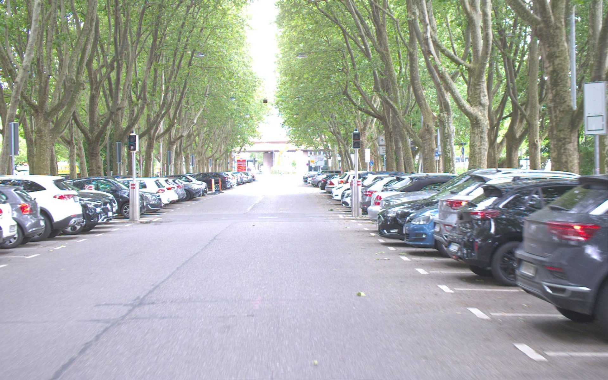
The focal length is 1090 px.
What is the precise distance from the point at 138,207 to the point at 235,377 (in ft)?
103

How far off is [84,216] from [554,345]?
1923 cm

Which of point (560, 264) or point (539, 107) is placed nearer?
point (560, 264)

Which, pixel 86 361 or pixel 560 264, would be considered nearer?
pixel 86 361

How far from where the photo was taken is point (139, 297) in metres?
13.2

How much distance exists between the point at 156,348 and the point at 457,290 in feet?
18.3

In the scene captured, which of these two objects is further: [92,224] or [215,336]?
[92,224]

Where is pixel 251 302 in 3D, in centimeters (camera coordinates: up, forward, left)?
(-136, 1284, 60)

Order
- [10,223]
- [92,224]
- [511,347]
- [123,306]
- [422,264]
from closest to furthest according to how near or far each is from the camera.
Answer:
[511,347] → [123,306] → [422,264] → [10,223] → [92,224]

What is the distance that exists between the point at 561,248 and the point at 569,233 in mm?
180

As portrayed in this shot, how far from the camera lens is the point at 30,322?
1136 centimetres

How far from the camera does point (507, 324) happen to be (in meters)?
10.8

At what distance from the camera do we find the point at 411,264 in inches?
706

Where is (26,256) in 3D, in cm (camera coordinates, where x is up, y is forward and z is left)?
(-135, 2101, 534)

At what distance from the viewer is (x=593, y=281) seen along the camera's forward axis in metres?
9.35

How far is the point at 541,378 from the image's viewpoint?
796cm

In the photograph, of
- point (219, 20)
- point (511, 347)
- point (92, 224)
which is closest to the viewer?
point (511, 347)

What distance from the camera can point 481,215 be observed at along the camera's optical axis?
47.9 ft

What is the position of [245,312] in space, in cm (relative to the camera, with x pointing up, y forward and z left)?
(-136, 1180, 61)

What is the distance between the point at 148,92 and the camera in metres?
79.0

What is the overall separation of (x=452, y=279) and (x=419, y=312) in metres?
3.82

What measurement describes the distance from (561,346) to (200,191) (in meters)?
52.6

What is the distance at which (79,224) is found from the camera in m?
26.7
